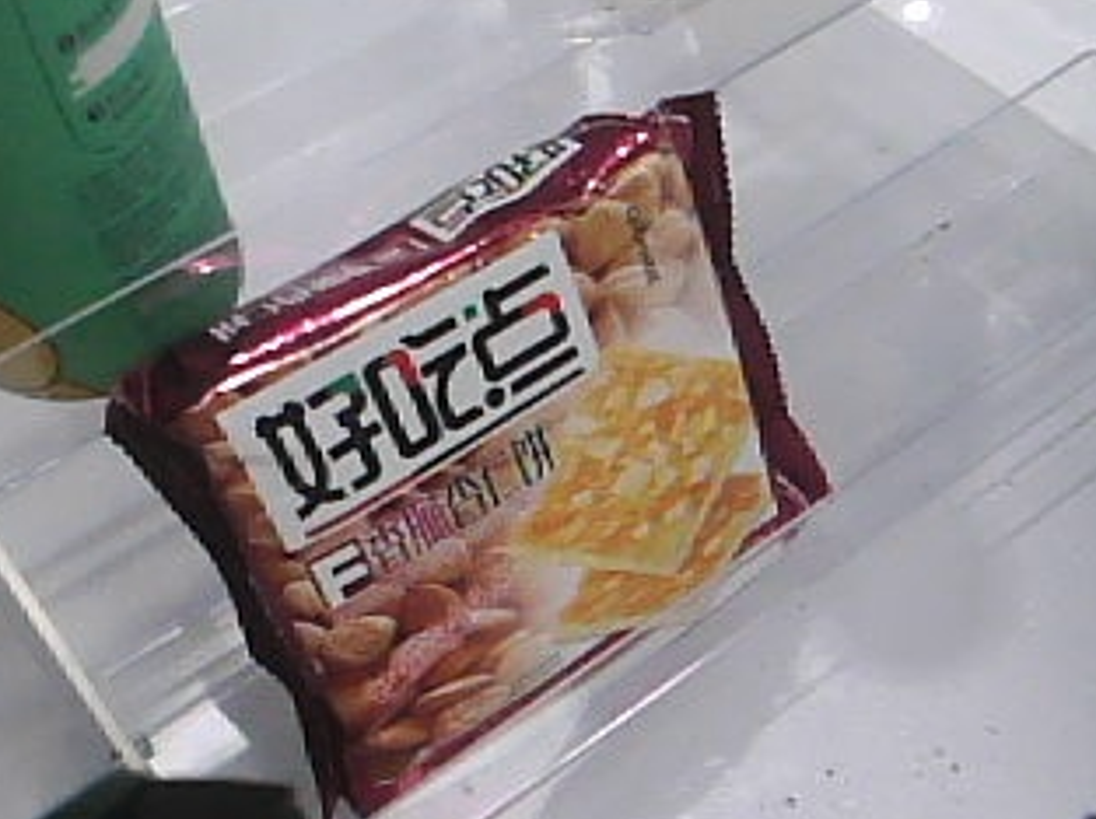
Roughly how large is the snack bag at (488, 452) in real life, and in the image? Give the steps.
Real size ≈ 13.3 cm
Edge pixels: (235, 602), (747, 300)
Apparent size = √((747 − 235)² + (602 − 300)²) = 594 px
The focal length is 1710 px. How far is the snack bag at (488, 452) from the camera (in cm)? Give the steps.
Distance = focal length × real size / apparent size = 1710 × 13.3 / 594 = 38.3 cm
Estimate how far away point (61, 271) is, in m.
0.333
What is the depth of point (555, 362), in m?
0.364
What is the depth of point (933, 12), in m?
0.592
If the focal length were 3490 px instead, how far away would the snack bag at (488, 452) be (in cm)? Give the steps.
Distance = focal length × real size / apparent size = 3490 × 13.3 / 594 = 78.1 cm
